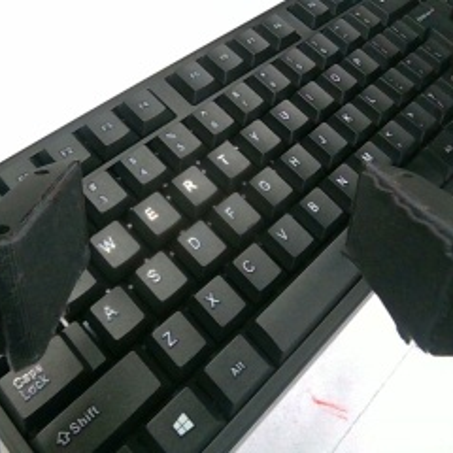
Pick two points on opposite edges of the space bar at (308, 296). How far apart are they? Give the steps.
True span ≈ 1.6 cm
Edges: (292, 281), (325, 312)
Span in pixels = √((325 - 292)² + (312 - 281)²) = 45 px
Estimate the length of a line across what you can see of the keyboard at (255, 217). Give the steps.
True span ≈ 13.0 cm
Edges: (168, 67), (326, 340)
Span in pixels = √((326 - 168)² + (340 - 67)²) = 315 px
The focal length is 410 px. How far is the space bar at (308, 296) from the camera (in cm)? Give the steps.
Depth = focal length × true span / span in pixels = 410 × 1.6 / 45 = 14.6 cm
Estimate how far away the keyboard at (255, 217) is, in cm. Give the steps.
Depth = focal length × true span / span in pixels = 410 × 13.0 / 315 = 16.9 cm
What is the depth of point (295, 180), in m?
0.166
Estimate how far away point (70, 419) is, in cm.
11.7
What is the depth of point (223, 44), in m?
0.190
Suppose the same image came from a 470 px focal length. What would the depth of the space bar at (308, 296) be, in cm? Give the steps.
Depth = focal length × true span / span in pixels = 470 × 1.6 / 45 = 16.7 cm
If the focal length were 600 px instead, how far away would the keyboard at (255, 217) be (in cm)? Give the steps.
Depth = focal length × true span / span in pixels = 600 × 13.0 / 315 = 24.8 cm
